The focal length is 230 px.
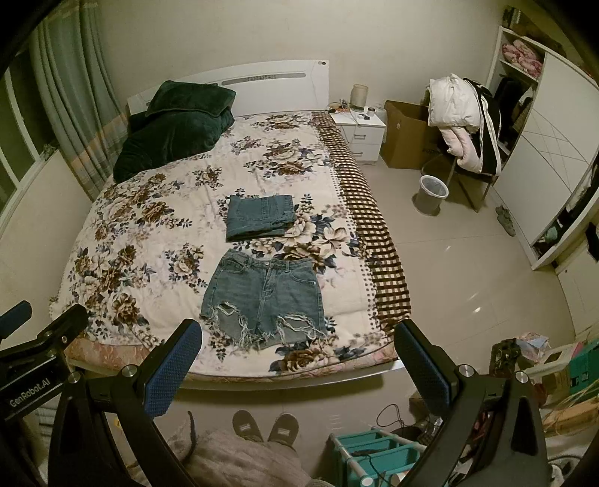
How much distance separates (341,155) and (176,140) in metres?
1.093

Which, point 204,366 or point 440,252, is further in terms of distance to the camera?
point 440,252

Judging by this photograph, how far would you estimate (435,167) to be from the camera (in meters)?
1.901

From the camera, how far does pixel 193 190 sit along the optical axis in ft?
3.693

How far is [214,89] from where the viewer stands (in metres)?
1.386

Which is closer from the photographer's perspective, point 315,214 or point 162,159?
point 315,214

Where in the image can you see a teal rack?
[374, 457]

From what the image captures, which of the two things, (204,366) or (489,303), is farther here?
(489,303)

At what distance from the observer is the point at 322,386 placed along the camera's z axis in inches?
41.05

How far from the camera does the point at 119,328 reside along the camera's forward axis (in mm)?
712

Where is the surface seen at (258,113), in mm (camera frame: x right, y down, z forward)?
(-340, -1209, 1699)

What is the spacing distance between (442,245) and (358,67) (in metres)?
1.672

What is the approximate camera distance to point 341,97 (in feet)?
5.687

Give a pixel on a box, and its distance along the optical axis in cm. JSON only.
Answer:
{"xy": [408, 135], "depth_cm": 168.9}

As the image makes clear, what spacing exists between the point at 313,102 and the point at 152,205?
1.539 m

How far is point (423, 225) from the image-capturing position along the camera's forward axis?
64.91 inches

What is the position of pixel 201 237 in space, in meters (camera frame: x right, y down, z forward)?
(-0.422, -0.072, 0.945)

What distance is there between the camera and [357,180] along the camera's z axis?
44.86 inches

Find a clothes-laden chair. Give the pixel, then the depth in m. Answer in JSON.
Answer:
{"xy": [468, 124], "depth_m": 1.198}

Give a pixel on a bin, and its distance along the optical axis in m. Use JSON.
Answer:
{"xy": [431, 193], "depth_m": 1.507}

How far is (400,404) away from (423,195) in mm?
1516
